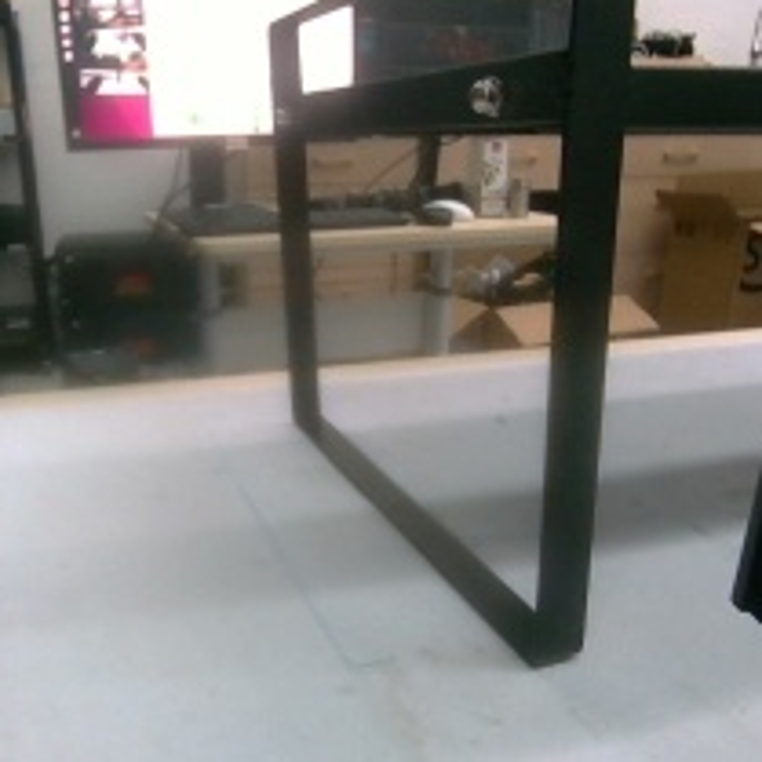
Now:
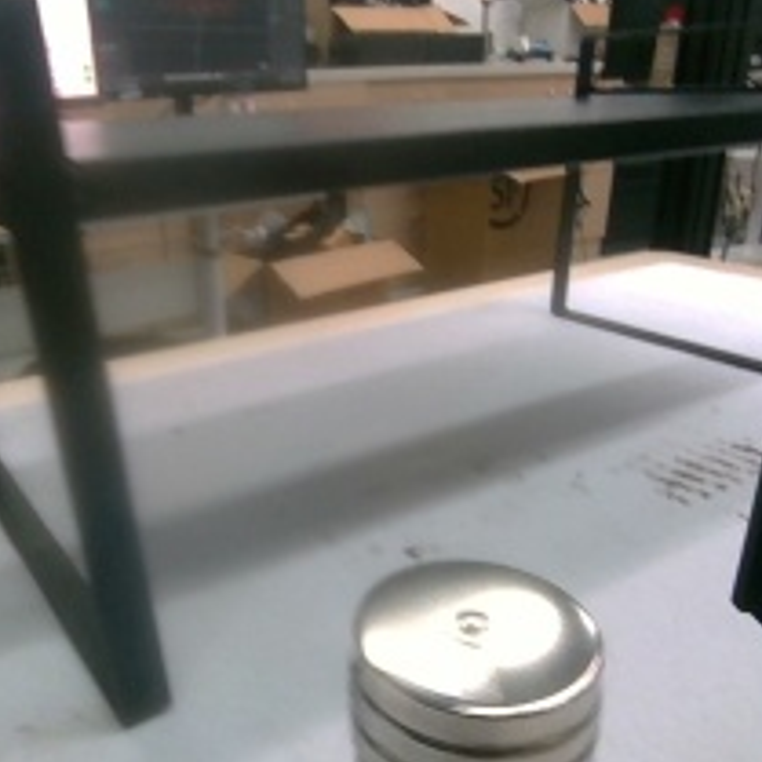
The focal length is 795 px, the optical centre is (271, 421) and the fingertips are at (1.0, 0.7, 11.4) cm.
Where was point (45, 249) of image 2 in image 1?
[591, 152]
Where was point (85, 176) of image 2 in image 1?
[633, 86]
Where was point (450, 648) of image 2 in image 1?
out of view
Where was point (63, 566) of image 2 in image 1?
[424, 518]
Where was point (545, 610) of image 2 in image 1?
out of view
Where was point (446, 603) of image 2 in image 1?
out of view
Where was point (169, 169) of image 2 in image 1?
[707, 88]
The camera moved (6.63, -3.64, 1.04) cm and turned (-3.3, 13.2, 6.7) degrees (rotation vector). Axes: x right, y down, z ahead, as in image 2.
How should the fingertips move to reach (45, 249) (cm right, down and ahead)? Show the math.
Same point in image 1: (591, 152)
Lens distortion: small
Corrected for the turn = (591, 152) rotated by (3.3, -13.2, -6.7) degrees = (364, 93)
Parallax in x = 364 - 45 = 319 px
Pixels from centre = 364 - 271 = 93 px
Depth = (focal length * move right - pixels from centre * move ahead) / parallax = (795 * 6.63 - 93 * 1.04) / 319 = (5270.85 - 96.72) / 319 = 5174.13 / 319 = 16.2 cm
Right of the camera = (x - centre x) * depth / focal length = (45 - 271) * 16.2 / 795 = -4.6 cm
Down from the camera = (y - centre y) * depth / focal length = (249 - 421) * 16.2 / 795 = -3.5 cm
From the fingertips = (right, down, depth) - fingertips = (-4.6, -3.5, 16.2) - (1.0, 0.7, 11.4) = (-5.6, -4.2, 4.8) cm
Between the fingers? no
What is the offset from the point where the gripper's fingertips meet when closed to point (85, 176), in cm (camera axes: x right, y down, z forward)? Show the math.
Same point in image 1: (633, 86)
Lens distortion: small
Corrected for the turn = (633, 86) rotated by (3.3, -13.2, -6.7) degrees = (395, 28)
Parallax in x = 395 - 85 = 310 px
Pixels from centre = 395 - 271 = 124 px
Depth = (focal length * move right - pixels from centre * move ahead) / parallax = (795 * 6.63 - 124 * 1.04) / 310 = (5270.85 - 128.96) / 310 = 5141.89 / 310 = 16.6 cm
Right of the camera = (x - centre x) * depth / focal length = (85 - 271) * 16.6 / 795 = -3.9 cm
Down from the camera = (y - centre y) * depth / focal length = (176 - 421) * 16.6 / 795 = -5.1 cm
From the fingertips = (right, down, depth) - fingertips = (-3.9, -5.1, 16.6) - (1.0, 0.7, 11.4) = (-4.9, -5.8, 5.2) cm
Between the fingers? no
